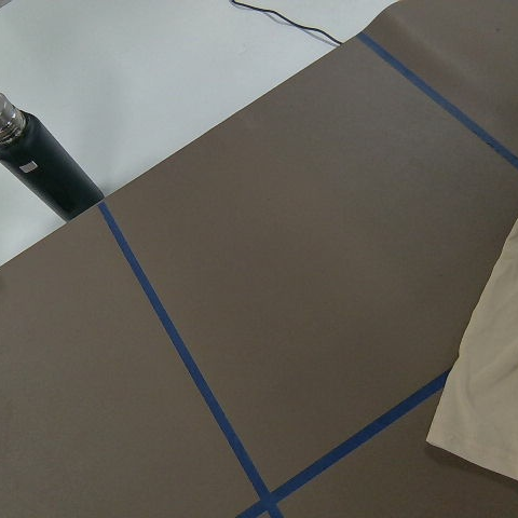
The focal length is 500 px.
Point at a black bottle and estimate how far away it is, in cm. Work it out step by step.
Location: (21, 140)
Opposite edges: (15, 174), (52, 136)
Size in the image = √((52 − 15)² + (174 − 136)²) = 53 px
Real size ≈ 6.6 cm
Distance = focal length × real size ÷ size in the image = 500 × 6.6 ÷ 53 = 62.3 cm
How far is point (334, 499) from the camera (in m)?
0.437
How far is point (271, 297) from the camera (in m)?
0.529
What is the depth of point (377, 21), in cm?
65.4
